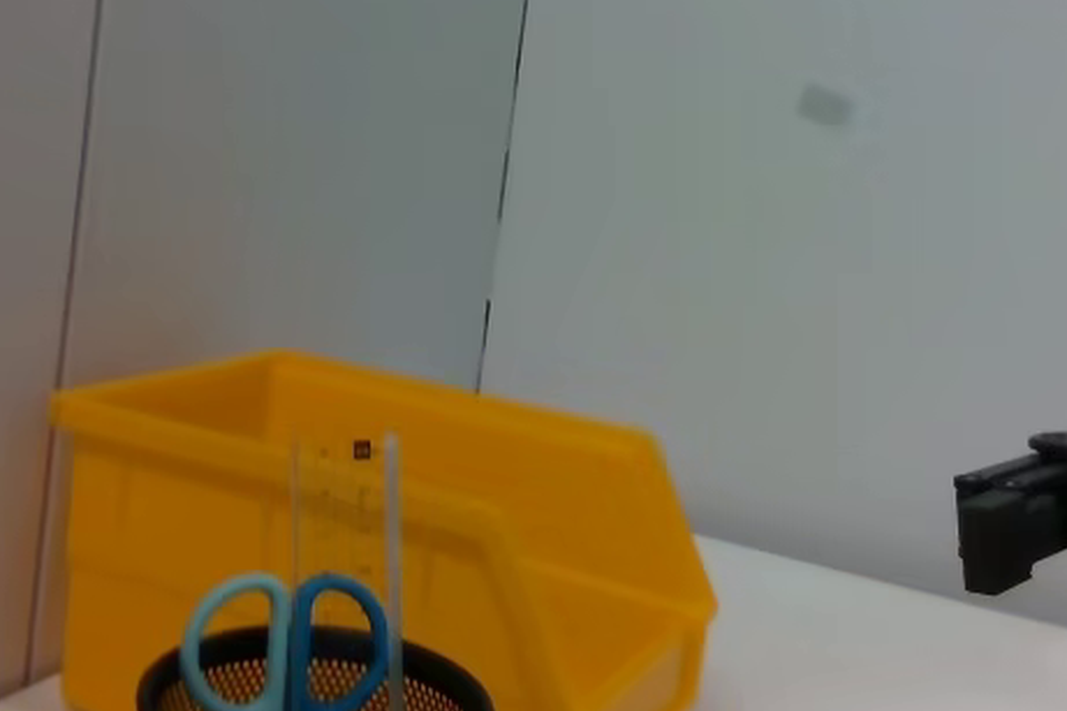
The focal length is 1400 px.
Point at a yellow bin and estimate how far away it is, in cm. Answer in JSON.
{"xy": [556, 580], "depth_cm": 56.5}
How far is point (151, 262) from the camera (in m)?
0.59
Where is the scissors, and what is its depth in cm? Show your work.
Position in the image: (290, 635)
Opposite edges: (181, 644), (387, 644)
Span in pixels = 387 − 181 = 206 px
Real span ≈ 5.2 cm
Distance from the camera = focal length × real span / span in pixels = 1400 × 5.2 / 206 = 35.3 cm
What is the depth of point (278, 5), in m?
0.64
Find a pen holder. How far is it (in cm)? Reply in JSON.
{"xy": [232, 658], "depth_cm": 35.9}
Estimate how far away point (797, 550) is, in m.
0.85
